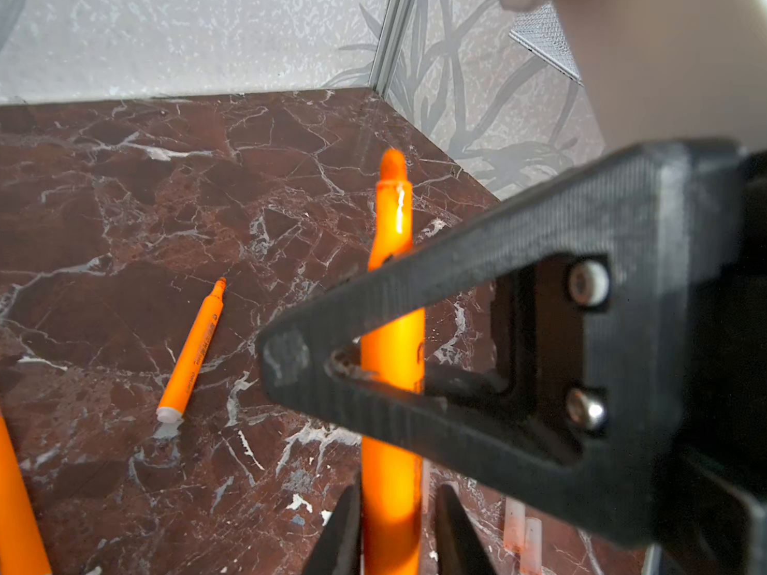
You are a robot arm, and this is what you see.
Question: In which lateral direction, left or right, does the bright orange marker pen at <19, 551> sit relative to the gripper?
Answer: Left.

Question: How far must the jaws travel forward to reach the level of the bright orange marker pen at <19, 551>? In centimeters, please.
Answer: 4.5 centimeters.

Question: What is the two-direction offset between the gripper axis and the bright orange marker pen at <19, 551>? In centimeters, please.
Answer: 18.9 centimeters left and 9.3 centimeters down.

